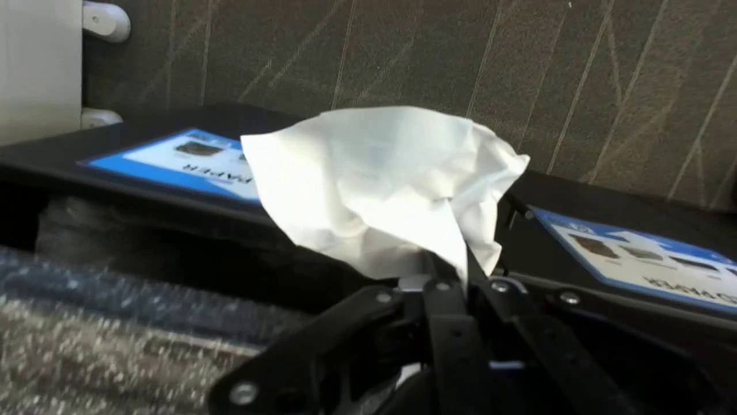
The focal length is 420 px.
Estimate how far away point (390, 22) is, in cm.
93.8
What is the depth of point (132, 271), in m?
0.45
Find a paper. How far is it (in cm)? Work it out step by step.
Position in the image: (375, 178)
Edge pixels: (254, 181), (498, 201)
Size in the image = sqrt((498 - 254)^2 + (201 - 181)^2) = 245 px
True size ≈ 9.0 cm
Depth = focal length * true size / size in the image = 420 * 9.0 / 245 = 15.4 cm
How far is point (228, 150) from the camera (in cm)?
51.2
